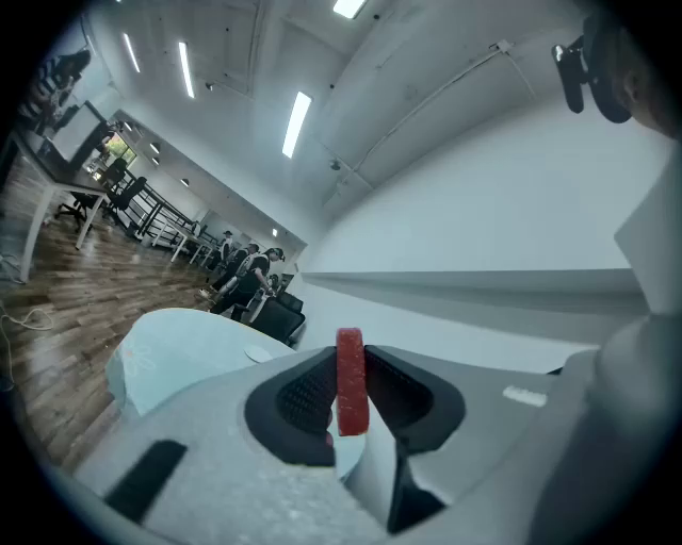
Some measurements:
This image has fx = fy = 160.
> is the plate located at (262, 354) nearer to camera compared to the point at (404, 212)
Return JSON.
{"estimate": true}
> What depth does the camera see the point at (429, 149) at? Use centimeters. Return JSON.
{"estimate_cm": 154.5}
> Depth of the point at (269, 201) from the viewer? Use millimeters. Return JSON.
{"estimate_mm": 3178}
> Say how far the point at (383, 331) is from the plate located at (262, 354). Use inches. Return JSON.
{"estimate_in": 27.6}
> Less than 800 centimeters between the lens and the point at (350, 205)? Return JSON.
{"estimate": true}
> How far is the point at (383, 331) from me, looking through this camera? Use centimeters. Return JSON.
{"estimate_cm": 94.7}
